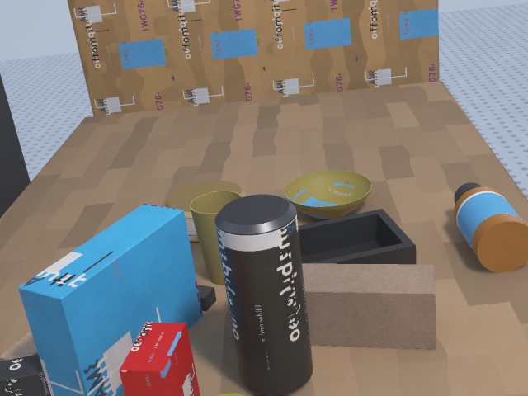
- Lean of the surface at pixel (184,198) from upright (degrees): 90
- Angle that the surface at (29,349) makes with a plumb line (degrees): 90
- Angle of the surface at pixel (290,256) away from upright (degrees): 0
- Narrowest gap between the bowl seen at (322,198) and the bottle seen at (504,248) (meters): 0.083
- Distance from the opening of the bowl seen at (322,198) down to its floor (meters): 0.024
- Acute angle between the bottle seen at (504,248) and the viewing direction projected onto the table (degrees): 1
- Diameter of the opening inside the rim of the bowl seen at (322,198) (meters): 0.089
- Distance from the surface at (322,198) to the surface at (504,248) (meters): 0.228
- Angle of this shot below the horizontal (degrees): 25
